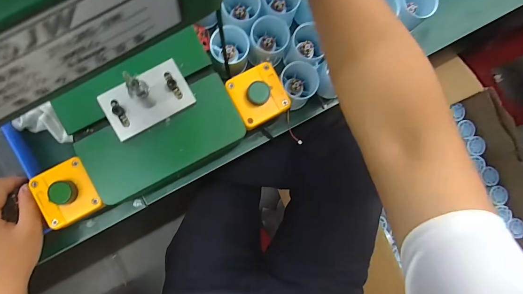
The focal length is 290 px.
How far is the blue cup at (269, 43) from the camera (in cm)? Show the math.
Edge pixels: (272, 15), (273, 65)
True size ≈ 7.1 cm
Size in the image = √((273 − 272)² + (65 − 15)²) = 50 px
Distance from the camera = focal length × true size ÷ size in the image = 290 × 7.1 ÷ 50 = 41.2 cm
